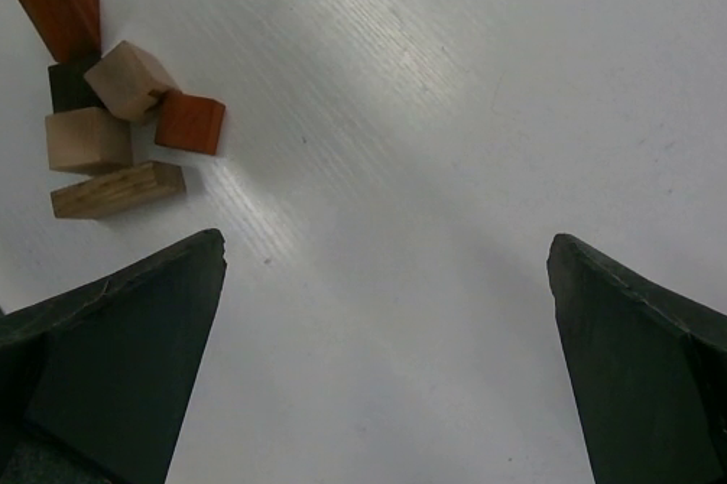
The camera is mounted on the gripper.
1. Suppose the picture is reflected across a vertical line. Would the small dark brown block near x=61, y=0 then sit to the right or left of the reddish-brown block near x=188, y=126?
Right.
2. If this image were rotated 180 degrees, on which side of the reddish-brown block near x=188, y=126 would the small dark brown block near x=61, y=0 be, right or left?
Right.
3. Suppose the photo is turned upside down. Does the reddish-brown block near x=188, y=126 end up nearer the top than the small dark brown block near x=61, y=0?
Yes.
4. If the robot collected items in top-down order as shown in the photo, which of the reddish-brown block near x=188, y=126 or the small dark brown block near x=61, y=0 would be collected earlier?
The small dark brown block.
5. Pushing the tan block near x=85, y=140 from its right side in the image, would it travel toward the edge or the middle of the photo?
The edge.
